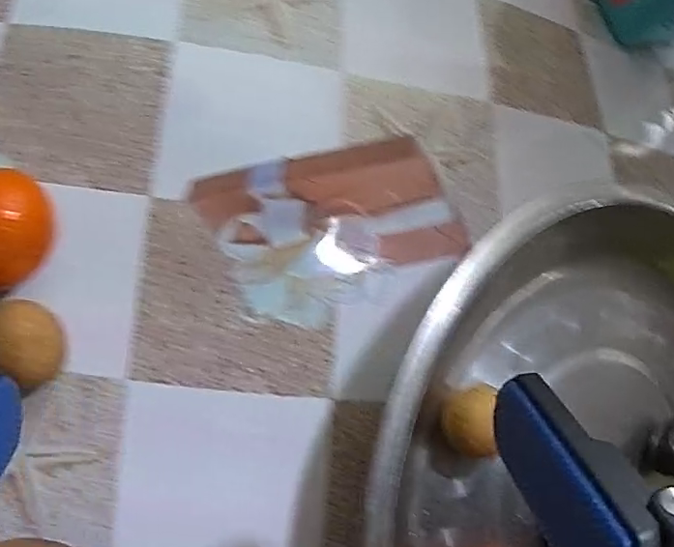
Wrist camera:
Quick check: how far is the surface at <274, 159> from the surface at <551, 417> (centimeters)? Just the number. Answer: 13.8
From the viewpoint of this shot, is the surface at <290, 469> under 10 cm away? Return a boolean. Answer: false
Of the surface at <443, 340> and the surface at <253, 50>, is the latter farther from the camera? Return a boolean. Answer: true
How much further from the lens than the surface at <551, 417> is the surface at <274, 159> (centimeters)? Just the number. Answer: 10.4
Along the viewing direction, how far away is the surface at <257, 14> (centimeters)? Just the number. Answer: 21.6
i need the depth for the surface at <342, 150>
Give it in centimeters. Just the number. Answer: 21.5
